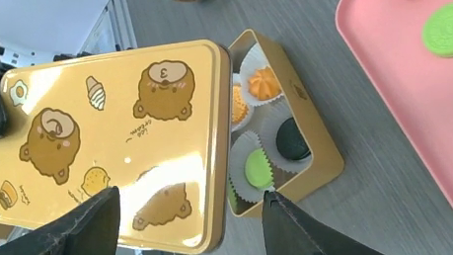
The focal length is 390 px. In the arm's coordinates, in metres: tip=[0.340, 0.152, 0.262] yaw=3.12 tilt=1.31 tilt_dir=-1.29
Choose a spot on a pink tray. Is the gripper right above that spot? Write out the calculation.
Pink tray: pixel (449, 104)
Where the gripper would land: (425, 238)
Gap right in the picture ~ 0.036 m
Gap up in the picture ~ 0.104 m
Picture right, in the arm's axes = (cos(yaw), sin(yaw)) = (cos(3.12), sin(3.12)) = (-1.000, 0.022)
Picture up, in the arm's axes = (-sin(yaw), cos(yaw)) = (-0.022, -1.000)
Move = gap right * picture right + gap up * picture up = 0.036 * (-1.000, 0.022) + 0.104 * (-0.022, -1.000) = (-0.038, -0.103) m
Target = tip + move = (0.340, 0.152) + (-0.038, -0.103) = (0.302, 0.049) m
Length of the move = sqrt((-0.038)**2 + (-0.103)**2) = 0.110 m
Lined up (within 0.02 m)? 0.110 >= 0.02, so no
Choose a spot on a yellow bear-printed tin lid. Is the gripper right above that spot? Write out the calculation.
Yellow bear-printed tin lid: pixel (131, 120)
Where the gripper would land: (425, 238)
Gap right in the picture ~ -0.068 m
Gap up in the picture ~ 0.058 m
Picture right, in the arm's axes = (cos(yaw), sin(yaw)) = (cos(3.12), sin(3.12)) = (-1.000, 0.022)
Picture up, in the arm's axes = (-sin(yaw), cos(yaw)) = (-0.022, -1.000)
Move = gap right * picture right + gap up * picture up = -0.068 * (-1.000, 0.022) + 0.058 * (-0.022, -1.000) = (0.067, -0.059) m
Target = tip + move = (0.340, 0.152) + (0.067, -0.059) = (0.407, 0.093) m
Length of the move = sqrt(0.067**2 + (-0.059)**2) = 0.089 m
Lined up (within 0.02 m)? 0.089 >= 0.02, so no
